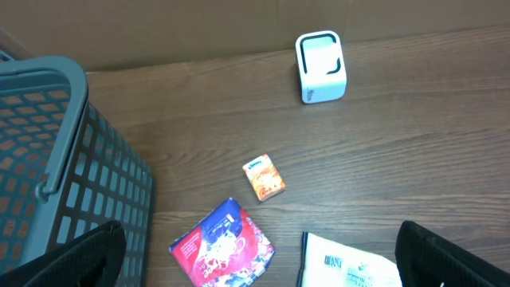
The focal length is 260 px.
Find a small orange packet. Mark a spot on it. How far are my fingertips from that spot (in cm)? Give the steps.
Where the fingertips would meet: pixel (253, 235), depth ≈ 9.5 cm
Small orange packet: pixel (260, 171), depth ≈ 47.9 cm
Ahead = object depth - fingertip depth = 47.9 - 9.5 = 38.4 cm
Right of the fingertips ≈ 1.0 cm
Down from the fingertips ≈ 1.7 cm
Distance = sqrt(ahead^2 + right^2 + down^2) = sqrt(38.4^2 + 1.0^2 + 1.7^2) = 38.5 cm
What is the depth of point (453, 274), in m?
0.064
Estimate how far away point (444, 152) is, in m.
0.479
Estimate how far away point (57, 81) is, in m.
0.323
